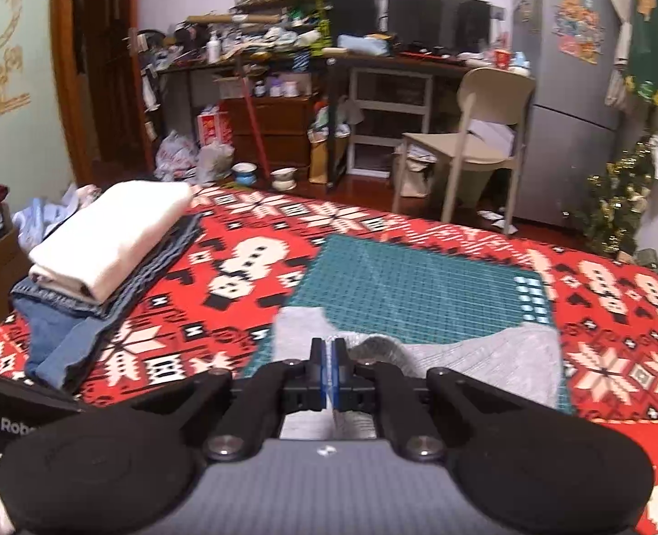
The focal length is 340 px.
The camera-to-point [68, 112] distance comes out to 1.18m.
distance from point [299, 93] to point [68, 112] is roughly 1.25m
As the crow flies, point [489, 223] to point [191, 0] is 2.32m.
